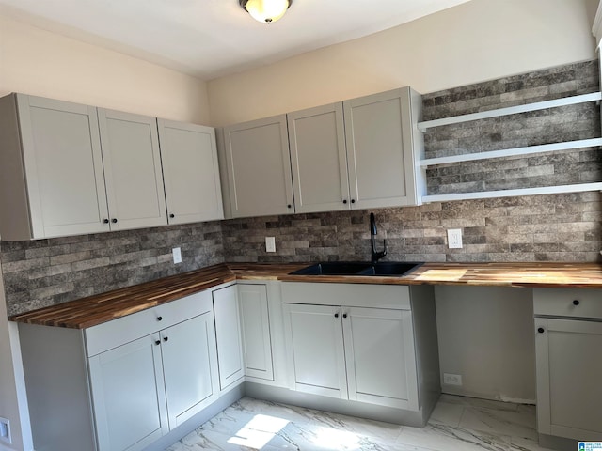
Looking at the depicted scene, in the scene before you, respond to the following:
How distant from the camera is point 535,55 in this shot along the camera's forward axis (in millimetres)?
2342

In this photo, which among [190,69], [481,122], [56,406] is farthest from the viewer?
[190,69]

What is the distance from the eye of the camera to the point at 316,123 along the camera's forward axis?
109 inches

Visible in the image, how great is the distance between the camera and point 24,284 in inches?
87.6

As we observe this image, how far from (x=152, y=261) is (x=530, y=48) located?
2.80 m

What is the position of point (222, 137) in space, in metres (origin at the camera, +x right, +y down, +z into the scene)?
(-0.61, -0.69, 3.18)

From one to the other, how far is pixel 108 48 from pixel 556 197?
2.98 m

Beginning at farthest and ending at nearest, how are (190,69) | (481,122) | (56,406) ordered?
1. (190,69)
2. (481,122)
3. (56,406)

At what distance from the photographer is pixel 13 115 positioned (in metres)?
2.00

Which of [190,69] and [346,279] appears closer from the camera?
[346,279]

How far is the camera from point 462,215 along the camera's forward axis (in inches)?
103

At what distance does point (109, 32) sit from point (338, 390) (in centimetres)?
264

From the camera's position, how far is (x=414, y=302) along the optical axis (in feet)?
7.66

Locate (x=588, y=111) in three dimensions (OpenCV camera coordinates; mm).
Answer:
(1591, -633, 2250)

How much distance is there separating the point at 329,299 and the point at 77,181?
1606 mm

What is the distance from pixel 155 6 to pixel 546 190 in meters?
2.35

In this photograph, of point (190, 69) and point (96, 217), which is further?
point (190, 69)

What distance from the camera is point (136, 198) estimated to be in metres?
2.56

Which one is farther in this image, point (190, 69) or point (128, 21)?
point (190, 69)

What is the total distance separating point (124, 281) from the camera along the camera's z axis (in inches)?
109

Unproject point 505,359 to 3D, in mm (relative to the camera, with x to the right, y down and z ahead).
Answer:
(1292, 846, 2566)

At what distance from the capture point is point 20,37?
2.28m

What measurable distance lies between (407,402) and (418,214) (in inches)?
46.5
